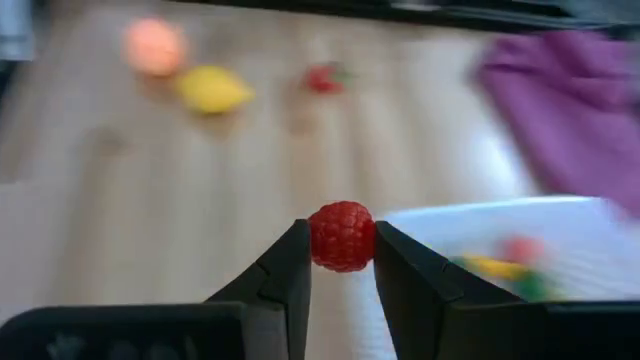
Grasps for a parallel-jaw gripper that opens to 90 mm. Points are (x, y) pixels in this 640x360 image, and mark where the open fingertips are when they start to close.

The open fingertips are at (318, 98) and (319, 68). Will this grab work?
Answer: Yes

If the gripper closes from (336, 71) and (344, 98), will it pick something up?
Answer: No

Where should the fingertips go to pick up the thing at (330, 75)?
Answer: [[322, 62], [325, 106]]

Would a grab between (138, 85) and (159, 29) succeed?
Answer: Yes

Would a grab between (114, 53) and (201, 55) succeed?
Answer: Yes

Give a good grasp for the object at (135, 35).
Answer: [[117, 49], [201, 64]]

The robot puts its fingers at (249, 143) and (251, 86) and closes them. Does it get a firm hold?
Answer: No

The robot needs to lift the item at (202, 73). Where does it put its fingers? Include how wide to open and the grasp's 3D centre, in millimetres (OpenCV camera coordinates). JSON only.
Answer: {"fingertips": [[167, 96], [261, 97]], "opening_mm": 87, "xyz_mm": [-98, -79, 310]}

